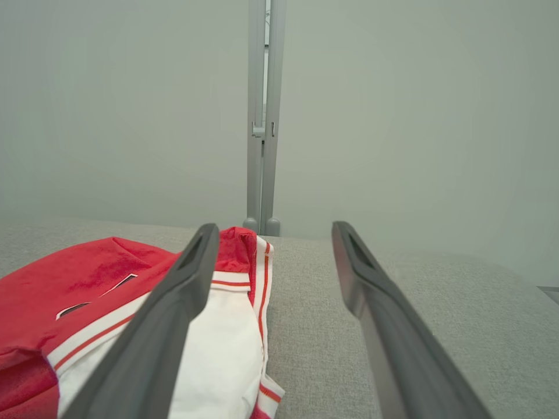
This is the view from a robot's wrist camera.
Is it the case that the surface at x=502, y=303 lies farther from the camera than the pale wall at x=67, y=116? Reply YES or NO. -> NO
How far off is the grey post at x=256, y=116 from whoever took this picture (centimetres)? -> Its depth is about 61.6 cm.
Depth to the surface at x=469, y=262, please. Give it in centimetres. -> Close to 44.6 cm.
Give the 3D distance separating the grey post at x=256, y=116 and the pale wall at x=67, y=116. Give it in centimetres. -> About 43.5 cm, straight-line.
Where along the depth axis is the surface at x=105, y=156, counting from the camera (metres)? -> It's about 0.662 m away.
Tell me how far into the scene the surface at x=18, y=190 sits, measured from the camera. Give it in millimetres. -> That's 709 mm.
